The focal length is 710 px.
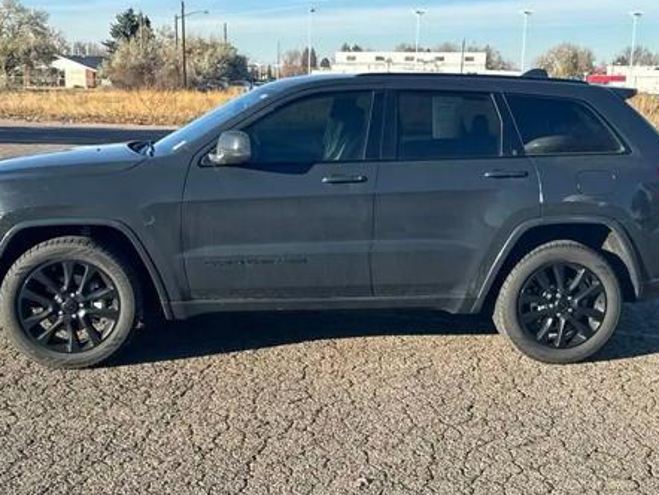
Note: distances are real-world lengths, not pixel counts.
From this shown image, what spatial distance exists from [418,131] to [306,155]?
2.42 feet

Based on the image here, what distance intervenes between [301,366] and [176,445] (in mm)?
1169

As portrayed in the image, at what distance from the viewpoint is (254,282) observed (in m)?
4.40

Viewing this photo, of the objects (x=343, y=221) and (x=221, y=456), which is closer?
(x=221, y=456)

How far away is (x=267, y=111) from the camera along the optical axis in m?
4.44

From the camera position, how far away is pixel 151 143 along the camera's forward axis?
4.96m

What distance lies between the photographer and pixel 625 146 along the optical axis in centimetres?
467

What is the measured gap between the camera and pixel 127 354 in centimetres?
462

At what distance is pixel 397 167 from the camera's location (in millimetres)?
4426

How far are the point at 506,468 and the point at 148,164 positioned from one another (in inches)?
104

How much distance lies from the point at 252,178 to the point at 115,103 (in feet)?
100

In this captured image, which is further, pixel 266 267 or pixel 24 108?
pixel 24 108

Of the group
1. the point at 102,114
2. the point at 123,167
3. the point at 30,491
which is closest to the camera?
the point at 30,491

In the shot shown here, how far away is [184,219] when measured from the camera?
14.0ft

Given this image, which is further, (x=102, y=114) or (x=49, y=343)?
(x=102, y=114)

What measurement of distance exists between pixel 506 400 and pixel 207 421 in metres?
1.70

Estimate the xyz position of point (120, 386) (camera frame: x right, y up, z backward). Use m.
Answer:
(-1.23, -0.81, -4.17)

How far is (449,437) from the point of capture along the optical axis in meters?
3.67

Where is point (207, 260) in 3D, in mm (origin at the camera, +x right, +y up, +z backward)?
(-742, -76, -4332)

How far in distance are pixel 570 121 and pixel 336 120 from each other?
1561 mm

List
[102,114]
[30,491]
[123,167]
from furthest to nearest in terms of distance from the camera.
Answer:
[102,114] → [123,167] → [30,491]

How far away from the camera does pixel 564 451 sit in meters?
3.58

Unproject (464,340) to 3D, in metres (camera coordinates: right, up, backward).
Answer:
(0.95, -0.65, -5.03)
